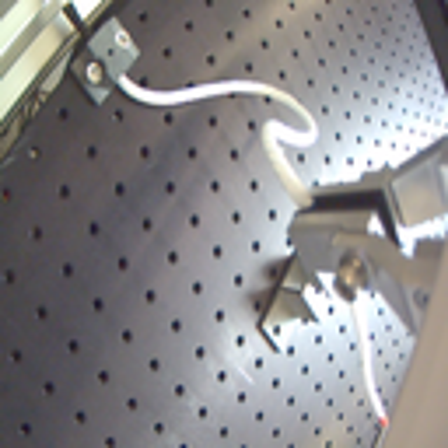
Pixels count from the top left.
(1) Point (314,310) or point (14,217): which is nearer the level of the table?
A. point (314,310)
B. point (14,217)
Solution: B. point (14,217)
